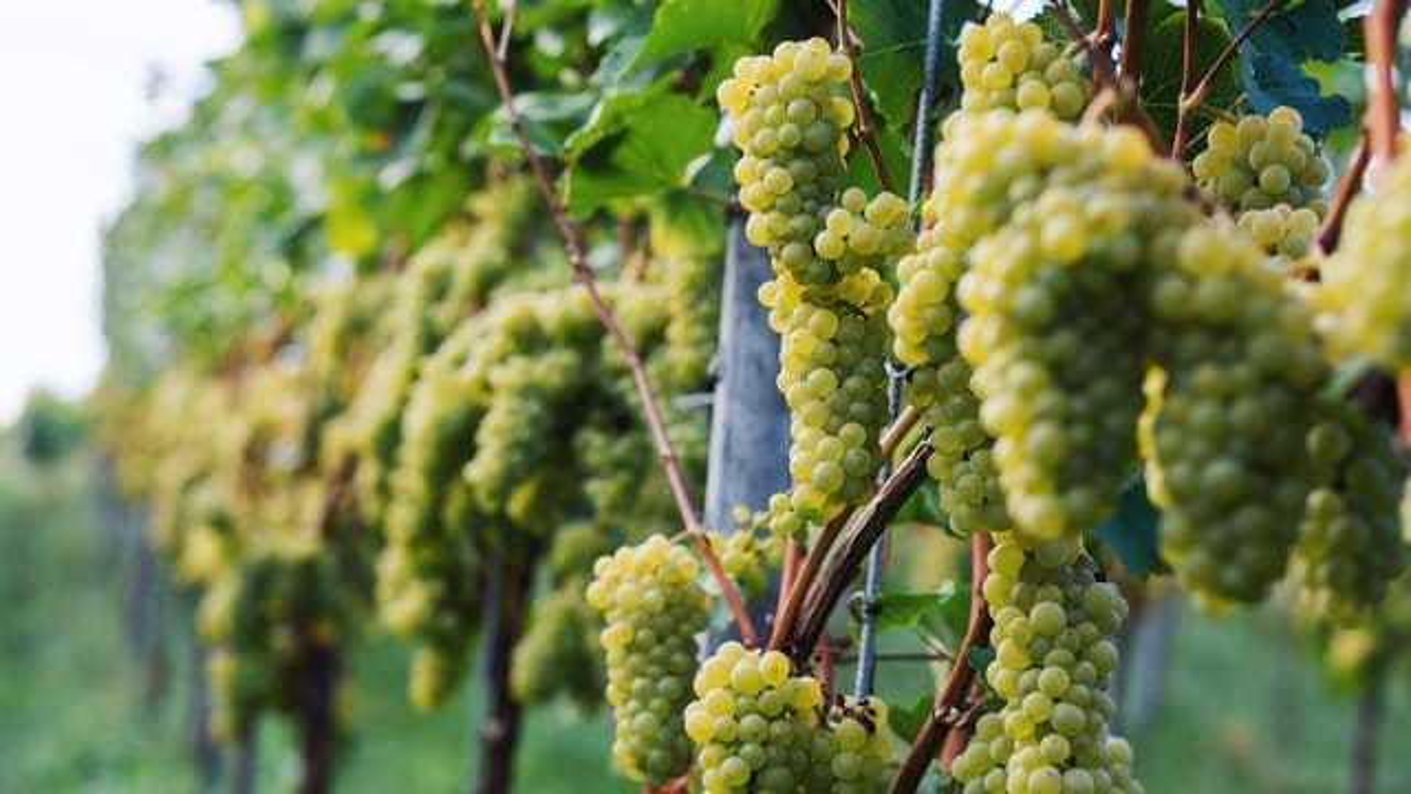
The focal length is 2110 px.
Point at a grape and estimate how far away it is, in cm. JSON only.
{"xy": [819, 267], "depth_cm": 77.7}
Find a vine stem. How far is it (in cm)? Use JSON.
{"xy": [827, 541], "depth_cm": 86.8}
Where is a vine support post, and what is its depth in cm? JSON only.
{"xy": [744, 393], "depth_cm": 108.9}
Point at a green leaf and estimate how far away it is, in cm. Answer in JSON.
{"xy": [638, 153], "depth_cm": 113.5}
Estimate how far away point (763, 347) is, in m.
1.091
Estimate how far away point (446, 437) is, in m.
1.503
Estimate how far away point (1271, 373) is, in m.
0.607
